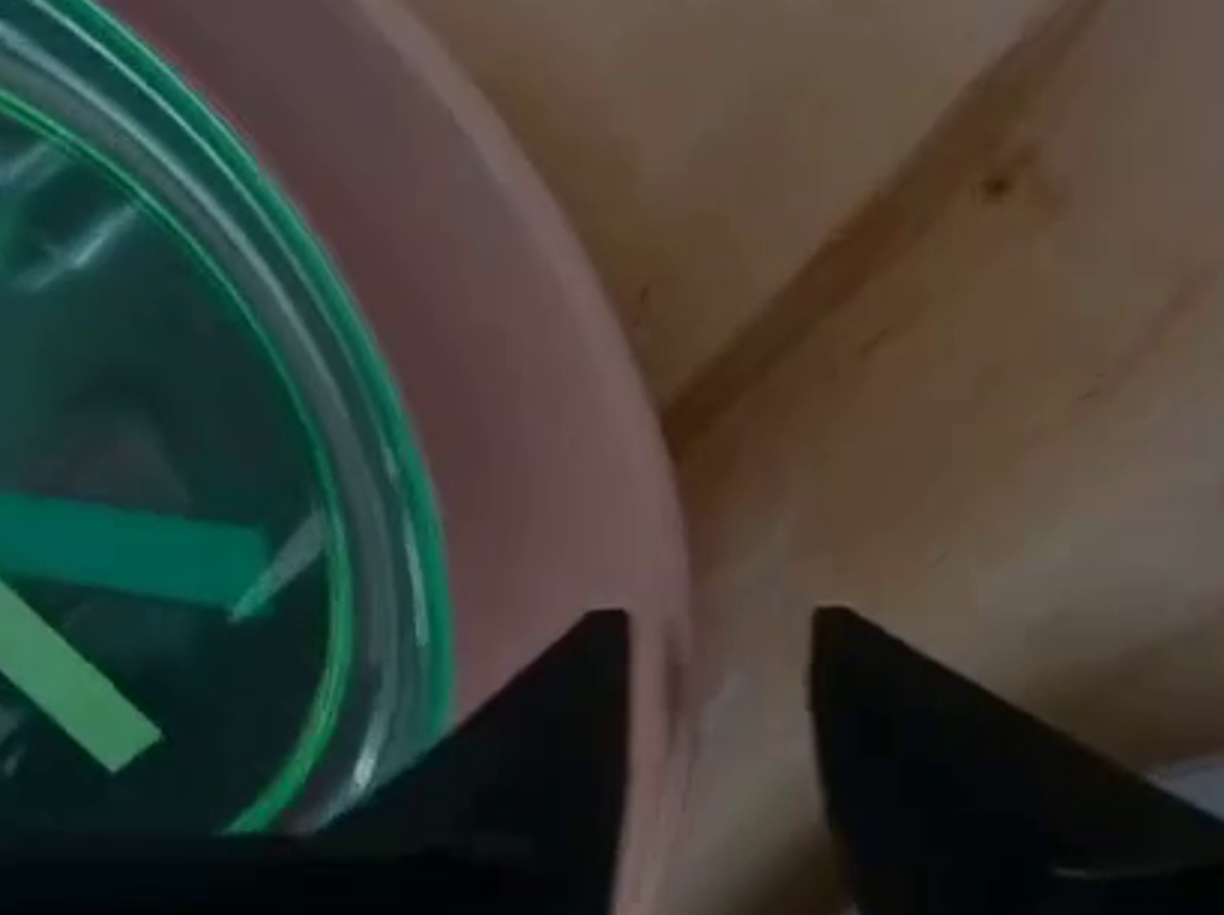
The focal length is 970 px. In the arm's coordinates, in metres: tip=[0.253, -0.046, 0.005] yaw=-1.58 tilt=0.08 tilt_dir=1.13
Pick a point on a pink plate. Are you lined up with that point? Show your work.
Pink plate: pixel (582, 396)
Going straight down, the gripper lands at: (735, 597)
Offset right in the picture ≈ -0.018 m
Offset up in the picture ≈ 0.028 m
Picture right, in the arm's axes = (cos(yaw), sin(yaw)) = (cos(-1.58), sin(-1.58)) = (-0.009, -1.000)
Picture up, in the arm's axes = (-sin(yaw), cos(yaw)) = (1.000, -0.009)
Move = offset right * picture right + offset up * picture up = -0.018 * (-0.009, -1.000) + 0.028 * (1.000, -0.009) = (0.028, 0.018) m
New position = tip + move = (0.253, -0.046) + (0.028, 0.018) = (0.281, -0.028) m
Length of the move = sqrt(0.028^2 + 0.018^2) = 0.033 m
Lined up (within 0.02 m)? 0.033 >= 0.02, so no
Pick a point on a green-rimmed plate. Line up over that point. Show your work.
Green-rimmed plate: pixel (43, 485)
Going straight down, the gripper lands at: (735, 597)
Offset right in the picture ≈ -0.091 m
Offset up in the picture ≈ 0.014 m
Picture right, in the arm's axes = (cos(yaw), sin(yaw)) = (cos(-1.58), sin(-1.58)) = (-0.009, -1.000)
Picture up, in the arm's axes = (-sin(yaw), cos(yaw)) = (1.000, -0.009)
Move = offset right * picture right + offset up * picture up = -0.091 * (-0.009, -1.000) + 0.014 * (1.000, -0.009) = (0.015, 0.091) m
New position = tip + move = (0.253, -0.046) + (0.015, 0.091) = (0.268, 0.045) m
Length of the move = sqrt(0.015^2 + 0.091^2) = 0.092 m
Already lined up (within 0.02 m)? 0.092 >= 0.02, so no
